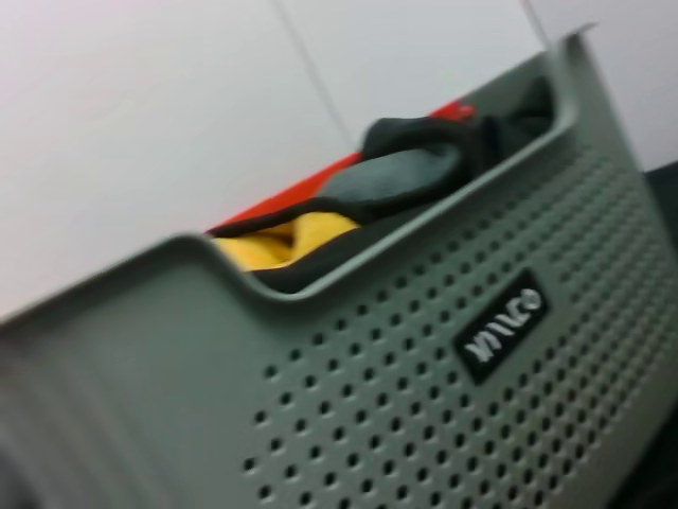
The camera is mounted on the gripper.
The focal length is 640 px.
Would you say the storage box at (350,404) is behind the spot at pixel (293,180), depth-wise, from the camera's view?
No
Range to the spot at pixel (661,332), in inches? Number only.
12.6
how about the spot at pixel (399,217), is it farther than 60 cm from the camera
No
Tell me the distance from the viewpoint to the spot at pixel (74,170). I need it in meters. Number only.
0.441
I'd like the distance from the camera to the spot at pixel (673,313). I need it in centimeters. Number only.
33.1
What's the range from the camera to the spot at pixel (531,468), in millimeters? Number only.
252
